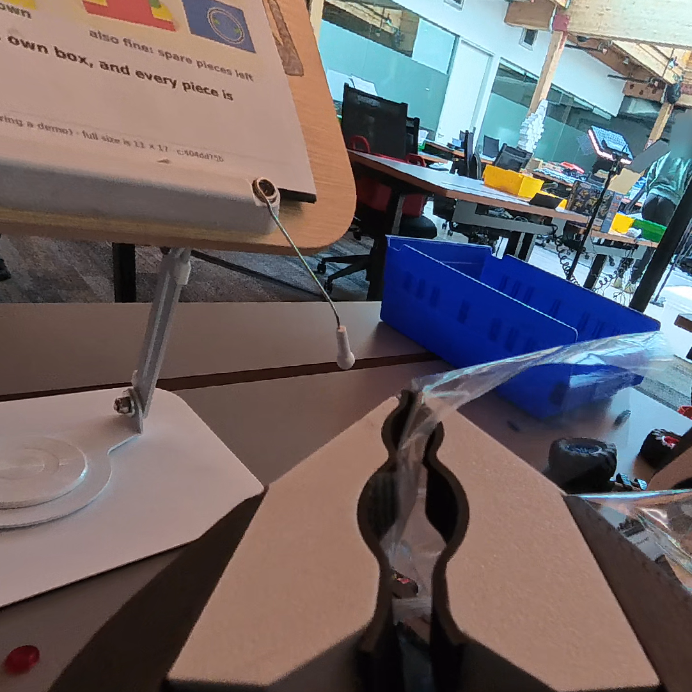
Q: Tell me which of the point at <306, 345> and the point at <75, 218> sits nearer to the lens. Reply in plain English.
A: In the comparison between the point at <306, 345> and the point at <75, 218>, the closer to the camera is the point at <75, 218>.
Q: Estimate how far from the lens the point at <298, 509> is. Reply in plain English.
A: Seen from the camera, the point at <298, 509> lies at a depth of 9.0 centimeters.
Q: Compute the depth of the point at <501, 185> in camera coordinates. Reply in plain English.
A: The point at <501, 185> sits 314.5 centimeters from the camera.
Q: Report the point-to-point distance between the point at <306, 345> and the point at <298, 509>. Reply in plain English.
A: The actual distance between the point at <306, 345> and the point at <298, 509> is close to 48.1 centimeters.
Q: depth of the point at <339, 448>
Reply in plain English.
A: The depth of the point at <339, 448> is 10.7 centimeters.
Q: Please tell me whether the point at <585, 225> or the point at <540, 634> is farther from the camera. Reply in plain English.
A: Comparing how far the point at <585, 225> and the point at <540, 634> are from the camera, the farther is the point at <585, 225>.
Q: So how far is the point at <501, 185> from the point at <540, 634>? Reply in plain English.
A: The straight-line distance between the point at <501, 185> and the point at <540, 634> is 334.9 centimeters.
